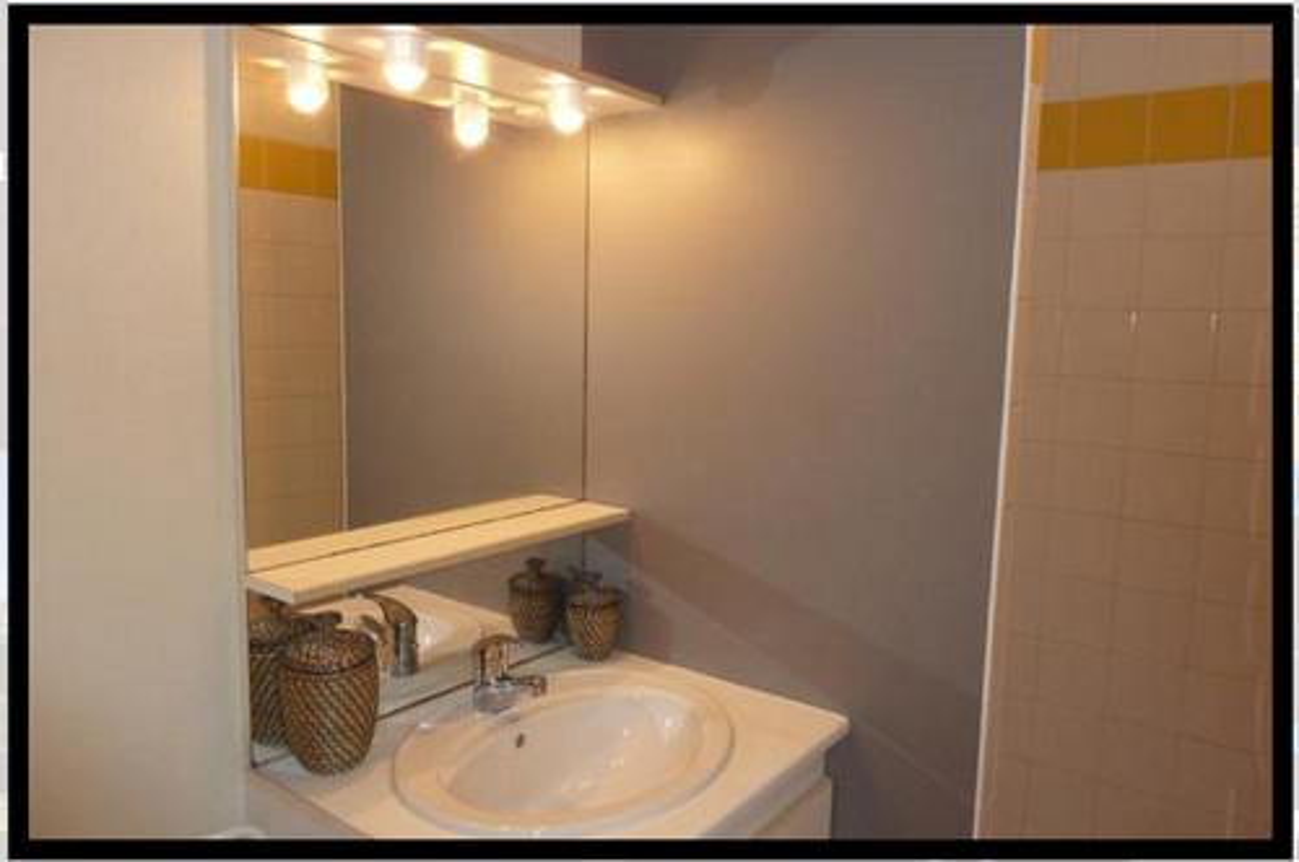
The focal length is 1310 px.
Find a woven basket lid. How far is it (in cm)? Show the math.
Location: (328, 650)
Opposite edges: (284, 658), (372, 645)
Size in the image = sqrt((372 - 284)^2 + (658 - 645)^2) = 89 px
Physical size ≈ 12.8 cm
Distance from the camera = focal length * physical size / size in the image = 1310 * 12.8 / 89 = 188.4 cm
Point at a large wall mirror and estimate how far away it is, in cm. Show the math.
Location: (403, 338)
Opposite edges: (383, 94), (435, 691)
Size in the image = sqrt((435 - 383)^2 + (691 - 94)^2) = 599 px
Physical size ≈ 97.0 cm
Distance from the camera = focal length * physical size / size in the image = 1310 * 97.0 / 599 = 212.1 cm
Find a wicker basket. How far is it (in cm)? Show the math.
Location: (331, 699)
Opposite edges: (328, 772), (333, 632)
Size in the image = sqrt((333 - 328)^2 + (772 - 632)^2) = 140 px
Physical size ≈ 19.9 cm
Distance from the camera = focal length * physical size / size in the image = 1310 * 19.9 / 140 = 186.2 cm
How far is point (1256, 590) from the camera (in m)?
2.133
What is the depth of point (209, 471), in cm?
183.7
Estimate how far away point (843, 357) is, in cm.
206.2
